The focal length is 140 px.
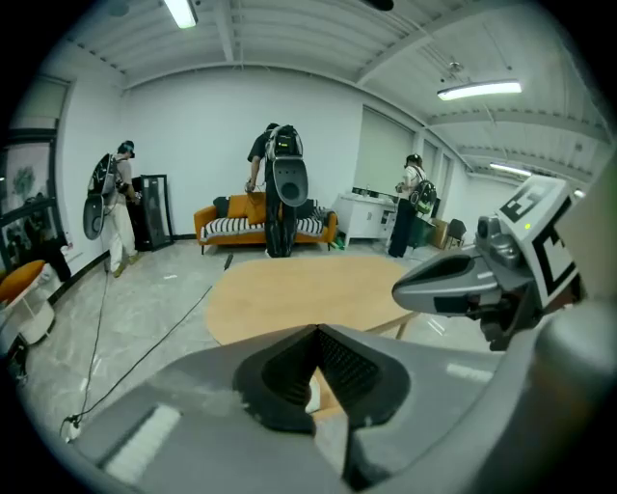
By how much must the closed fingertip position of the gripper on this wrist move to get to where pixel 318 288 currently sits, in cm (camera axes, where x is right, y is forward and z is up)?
(1.5, 43.4, -9.4)

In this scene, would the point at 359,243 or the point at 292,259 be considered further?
the point at 359,243

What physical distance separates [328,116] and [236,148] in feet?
4.534

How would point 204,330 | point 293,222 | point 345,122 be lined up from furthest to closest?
1. point 345,122
2. point 293,222
3. point 204,330

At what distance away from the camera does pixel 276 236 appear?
1494mm

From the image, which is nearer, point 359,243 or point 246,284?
point 246,284

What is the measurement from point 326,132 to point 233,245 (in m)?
2.092

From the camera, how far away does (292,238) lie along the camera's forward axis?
157.1 centimetres

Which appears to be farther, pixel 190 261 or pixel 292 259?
pixel 190 261

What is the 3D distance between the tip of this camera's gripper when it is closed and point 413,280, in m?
0.092

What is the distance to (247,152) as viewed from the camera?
1.661 metres

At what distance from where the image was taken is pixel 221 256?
155.1 centimetres

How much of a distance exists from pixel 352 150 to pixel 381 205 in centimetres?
99.1

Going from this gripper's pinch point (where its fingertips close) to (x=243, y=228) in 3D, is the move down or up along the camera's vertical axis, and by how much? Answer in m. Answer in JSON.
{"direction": "up", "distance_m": 0.293}

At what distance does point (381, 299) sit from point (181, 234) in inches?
104.67

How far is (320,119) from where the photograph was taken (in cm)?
167.6

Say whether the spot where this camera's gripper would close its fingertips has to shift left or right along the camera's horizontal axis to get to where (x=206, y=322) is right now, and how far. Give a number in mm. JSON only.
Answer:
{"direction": "left", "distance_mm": 309}

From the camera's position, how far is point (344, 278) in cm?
62.3

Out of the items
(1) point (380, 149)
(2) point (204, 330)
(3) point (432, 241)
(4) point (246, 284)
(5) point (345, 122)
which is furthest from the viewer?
(3) point (432, 241)

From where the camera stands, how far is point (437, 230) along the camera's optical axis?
2.751 meters

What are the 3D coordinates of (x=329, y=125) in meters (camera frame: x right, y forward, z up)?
(0.244, 1.746, 1.830)

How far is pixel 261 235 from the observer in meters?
1.549

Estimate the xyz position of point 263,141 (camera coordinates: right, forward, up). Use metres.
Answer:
(-0.470, 1.169, 1.051)

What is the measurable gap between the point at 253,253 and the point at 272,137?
1.277 metres

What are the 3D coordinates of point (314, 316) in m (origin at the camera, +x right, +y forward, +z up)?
(0.007, 0.419, -0.202)

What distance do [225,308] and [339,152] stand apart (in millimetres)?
2400

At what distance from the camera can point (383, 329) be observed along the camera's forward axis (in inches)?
16.84
